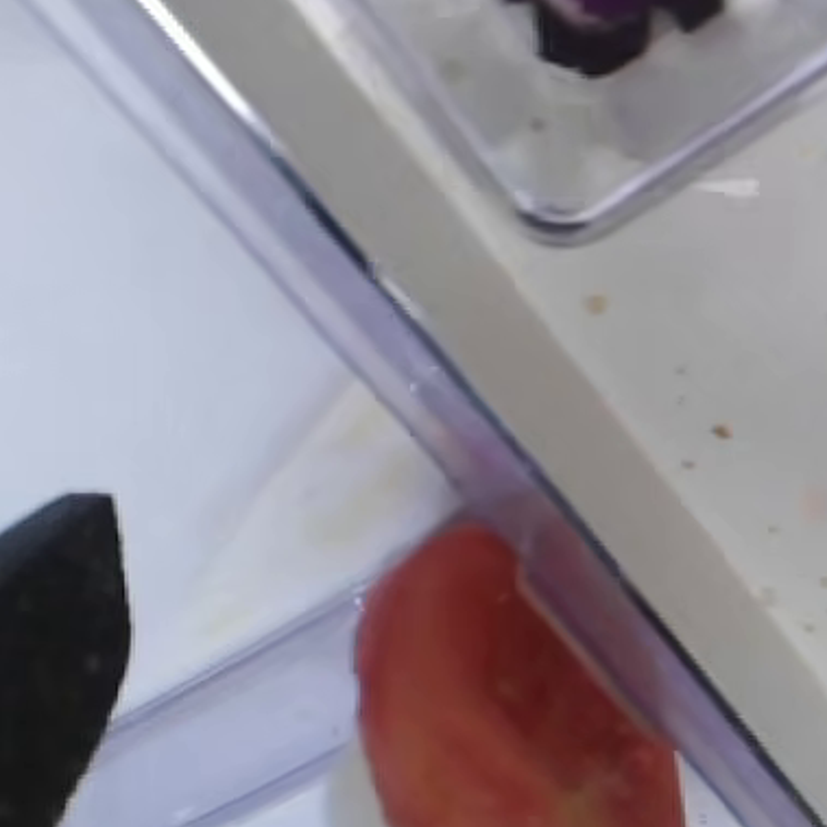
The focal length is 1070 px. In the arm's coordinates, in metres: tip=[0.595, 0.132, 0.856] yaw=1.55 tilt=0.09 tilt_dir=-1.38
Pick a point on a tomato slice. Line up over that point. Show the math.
Tomato slice: pixel (507, 760)
Going straight down, the gripper lands at: (555, 325)
Error right in the image ≈ -0.005 m
Error up in the image ≈ -0.053 m
Image right, in the arm's axes = (cos(yaw), sin(yaw)) = (cos(1.55), sin(1.55)) = (0.021, 1.000)
Image up, in the arm's axes = (-sin(yaw), cos(yaw)) = (-1.000, 0.021)
Move = error right × image right + error up × image up = -0.005 × (0.021, 1.000) + (-0.053) × (-1.000, 0.021) = (0.053, -0.006) m
New position = tip + move = (0.595, 0.132) + (0.053, -0.006) = (0.648, 0.126) m
Length of the move = √(0.053² + (-0.006)²) = 0.053 m
Lined up before moving (within 0.02 m)? 0.053 ≥ 0.02, so no
